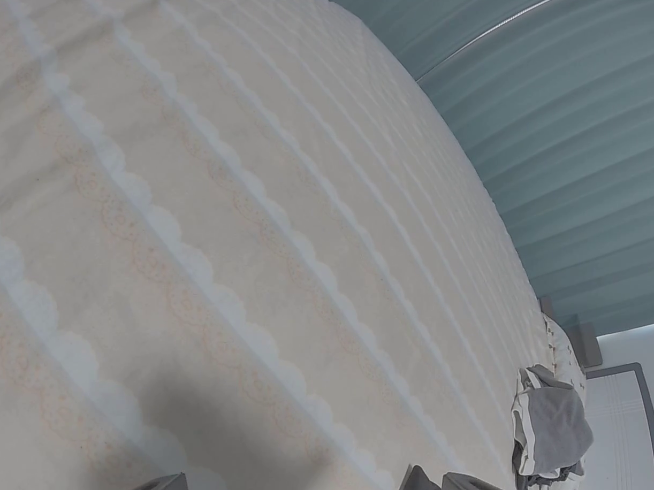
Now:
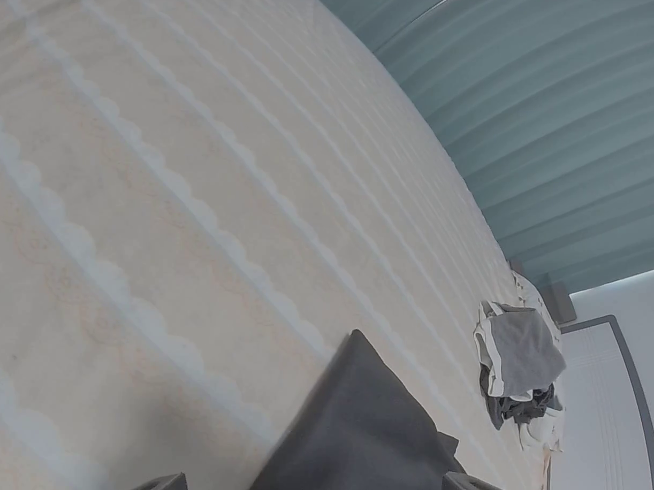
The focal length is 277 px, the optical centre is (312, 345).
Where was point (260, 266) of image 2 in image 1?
[348, 426]
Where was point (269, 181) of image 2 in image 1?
[352, 310]
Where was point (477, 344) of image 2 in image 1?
[513, 421]
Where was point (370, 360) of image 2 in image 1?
out of view
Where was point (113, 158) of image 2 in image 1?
[187, 317]
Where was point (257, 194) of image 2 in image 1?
[342, 334]
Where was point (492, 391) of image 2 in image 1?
[523, 470]
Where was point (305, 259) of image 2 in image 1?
[385, 401]
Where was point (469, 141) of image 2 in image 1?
[509, 178]
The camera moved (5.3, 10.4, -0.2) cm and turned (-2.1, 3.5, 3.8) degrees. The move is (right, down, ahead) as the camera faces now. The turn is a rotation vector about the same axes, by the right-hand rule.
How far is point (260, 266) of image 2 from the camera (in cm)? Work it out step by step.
In image 1: (348, 426)
Lens distortion: small
Corrected for the turn = (348, 426) rotated by (2.1, -3.5, -3.8) degrees = (336, 413)
Disparity in y = 413 − 266 = 147 px
Pixels from centre = 413 − 345 = 68 px
Depth = (focal length × move down − pixels from centre × move ahead) / disparity = (277 × 10.4 − 68 × (-0.2)) / 147 = (2880.8 − (-13.6)) / 147 = 2894.4 / 147 = 19.7 cm
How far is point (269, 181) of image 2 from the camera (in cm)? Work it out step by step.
In image 1: (352, 310)
Lens distortion: too large to triangulate
Depth ≈ 21.5 cm
